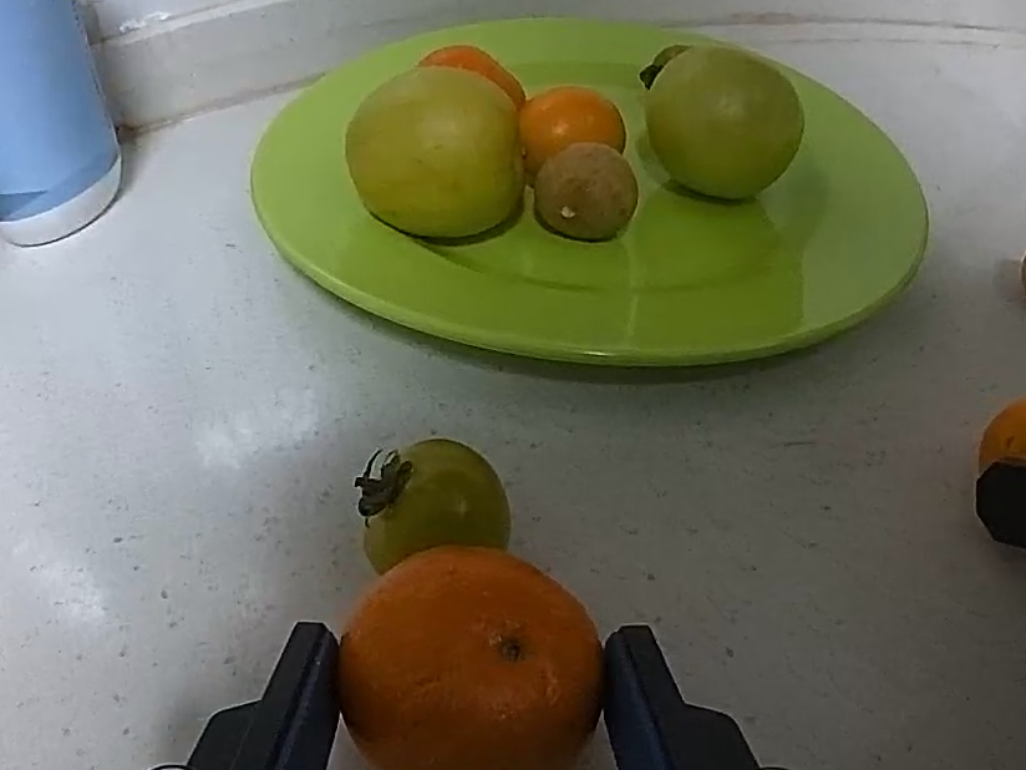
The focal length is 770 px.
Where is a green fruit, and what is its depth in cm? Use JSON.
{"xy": [725, 118], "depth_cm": 20.1}
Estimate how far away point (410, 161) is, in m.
0.187
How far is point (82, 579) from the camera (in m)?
0.155
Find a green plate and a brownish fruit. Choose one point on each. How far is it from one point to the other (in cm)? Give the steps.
Green plate: at (704, 280), depth ≈ 20.0 cm
Brownish fruit: at (587, 191), depth ≈ 19.9 cm
Offset across the image ≈ 4.0 cm
Depth offset = 20.0 - 19.9 = 0.1 cm
Total distance = √(offset across the image² + depth offset²) = √(4.0² + 0.1²) = 4.0 cm
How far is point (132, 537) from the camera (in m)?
0.162
